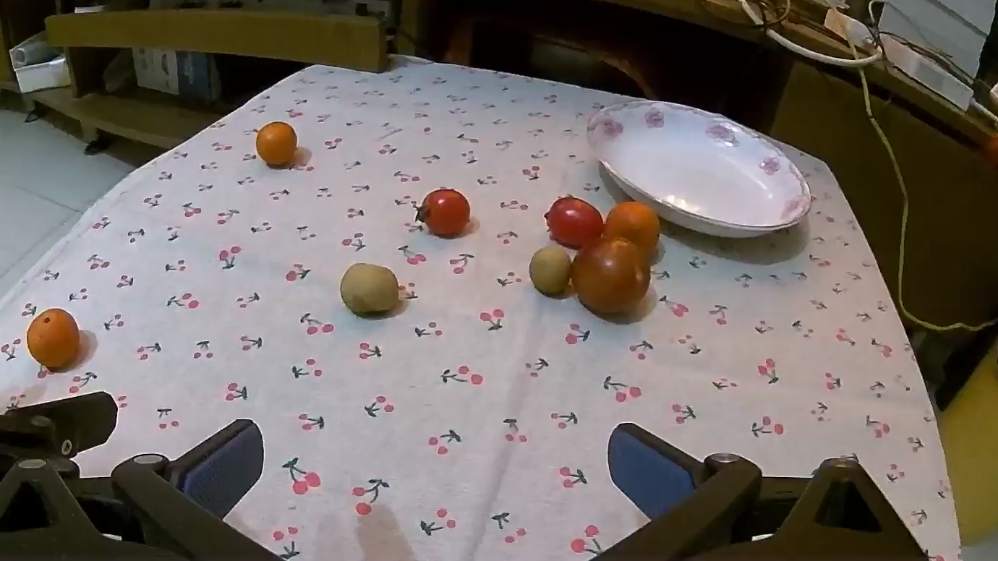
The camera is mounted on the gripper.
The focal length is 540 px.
Would the left-right distance between the round red tomato at (x=444, y=210) and the larger orange at (x=54, y=337) start shrinking if the round red tomato at (x=444, y=210) rolled toward the left of the picture?
Answer:
Yes.
If pixels are streamed from the bottom row upward, does the round red tomato at (x=444, y=210) arrive before the larger orange at (x=54, y=337)?
Answer:
No.
Looking through the camera, which side of the round red tomato at (x=444, y=210) does the larger orange at (x=54, y=337) not sit on, left or right?
Answer:
Right.
